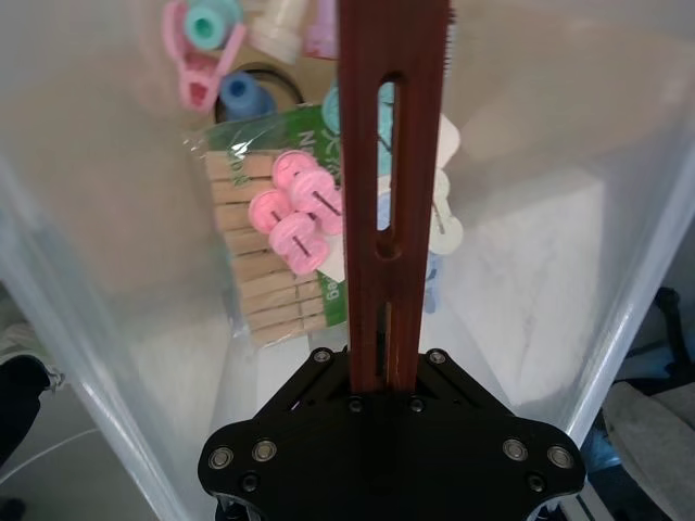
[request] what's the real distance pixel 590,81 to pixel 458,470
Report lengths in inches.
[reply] 15.5 inches
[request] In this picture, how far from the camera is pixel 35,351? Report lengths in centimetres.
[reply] 94.9 centimetres
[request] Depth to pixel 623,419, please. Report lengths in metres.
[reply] 1.012 metres
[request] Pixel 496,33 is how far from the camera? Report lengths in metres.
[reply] 0.338 metres
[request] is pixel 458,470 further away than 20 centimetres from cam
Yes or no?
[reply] no
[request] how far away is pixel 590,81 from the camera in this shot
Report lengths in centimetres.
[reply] 37.5 centimetres
